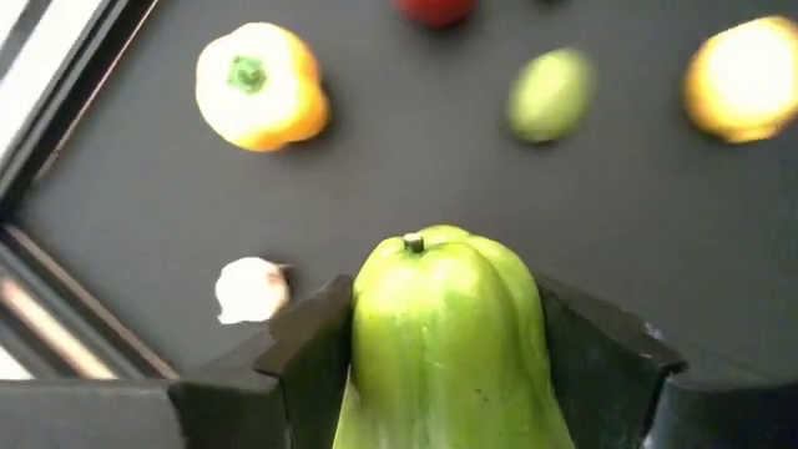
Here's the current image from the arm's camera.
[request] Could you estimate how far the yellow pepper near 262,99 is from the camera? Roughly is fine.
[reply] Maybe 25 cm.
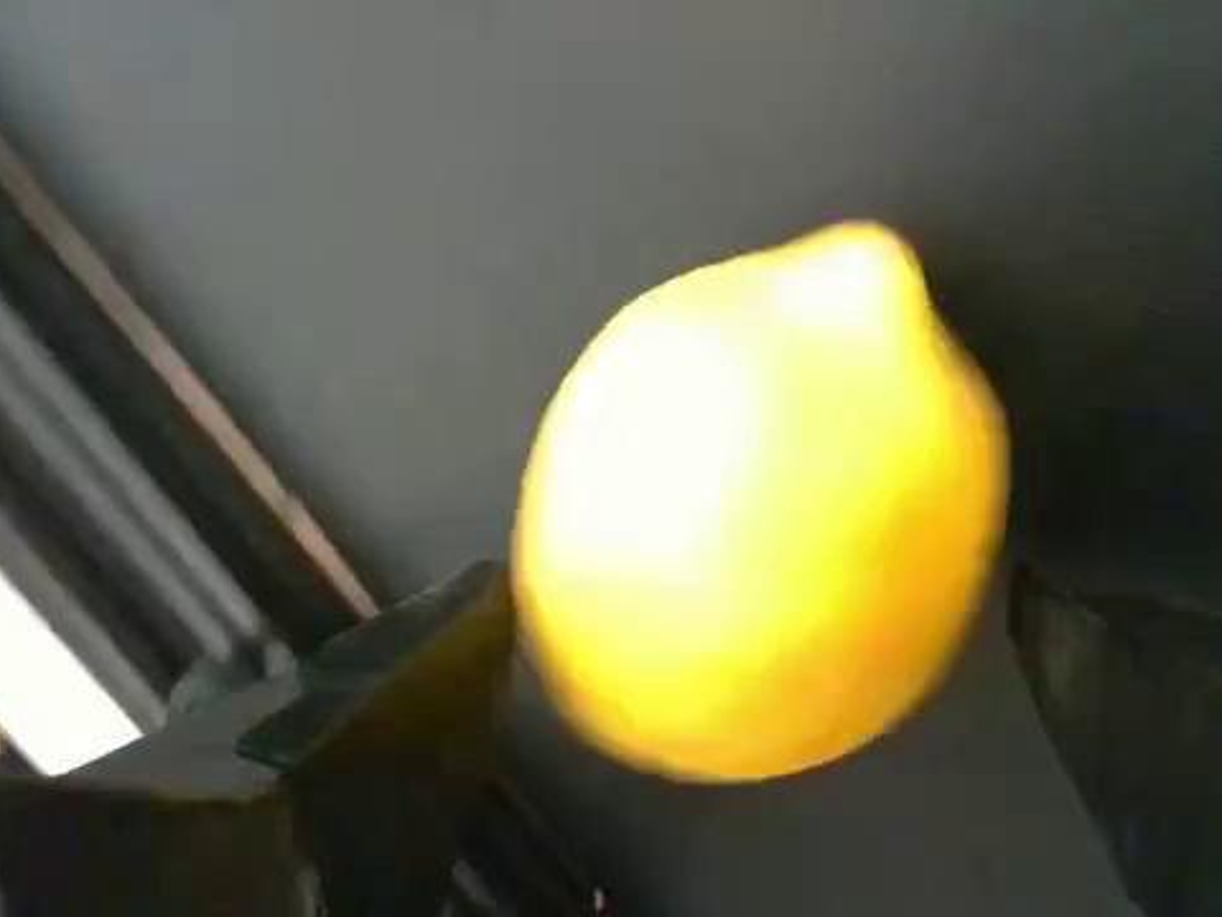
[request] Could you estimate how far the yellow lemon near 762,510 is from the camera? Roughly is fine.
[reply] Maybe 8 cm.
